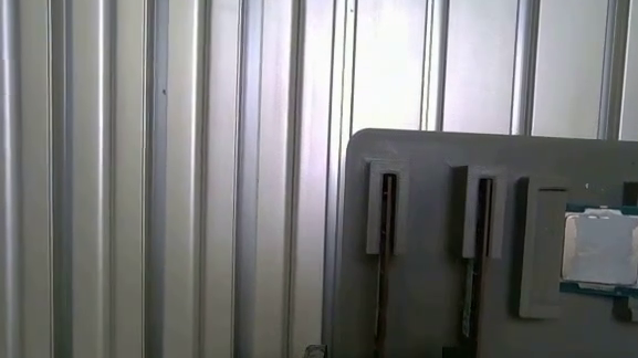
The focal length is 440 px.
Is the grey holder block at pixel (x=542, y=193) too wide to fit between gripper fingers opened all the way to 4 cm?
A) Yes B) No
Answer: B)
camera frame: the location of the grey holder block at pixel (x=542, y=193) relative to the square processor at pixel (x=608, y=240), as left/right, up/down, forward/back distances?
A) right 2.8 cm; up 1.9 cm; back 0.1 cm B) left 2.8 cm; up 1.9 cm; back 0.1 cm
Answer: B)
